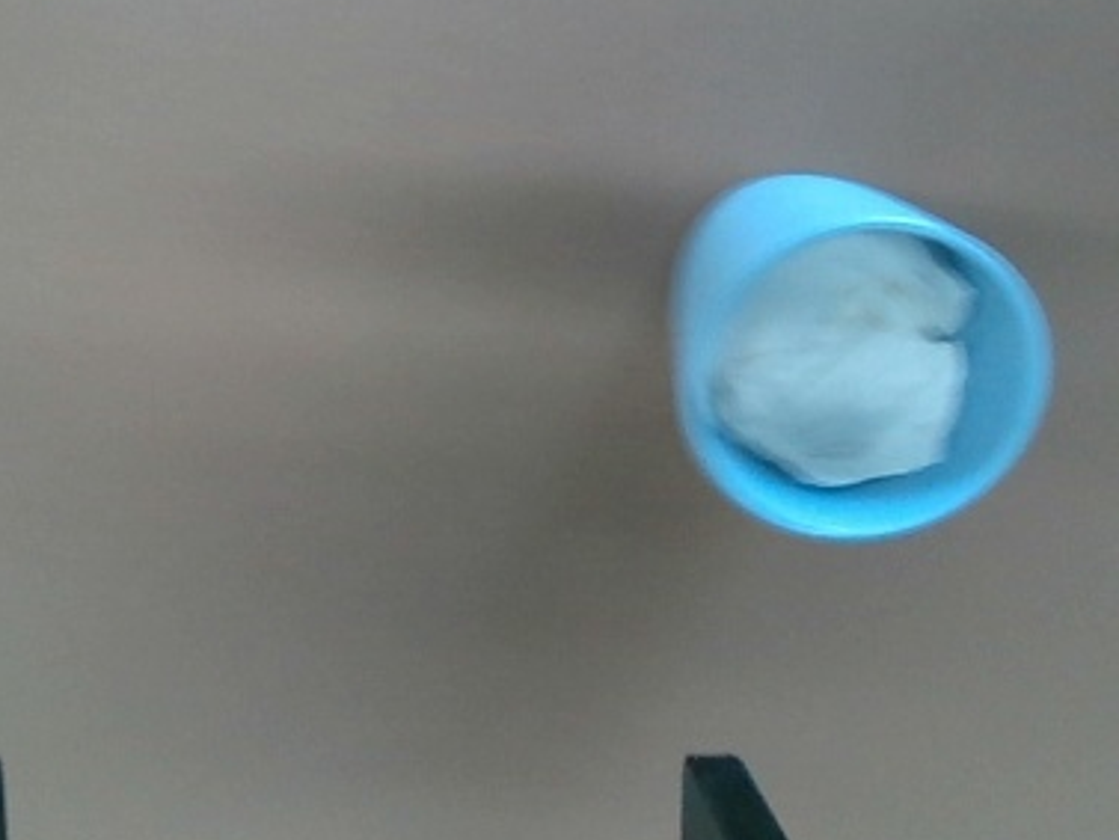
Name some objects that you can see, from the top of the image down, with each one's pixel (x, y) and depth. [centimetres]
blue plastic cup: [734, 241], 29.7 cm
white cloth: [841, 366], 27.3 cm

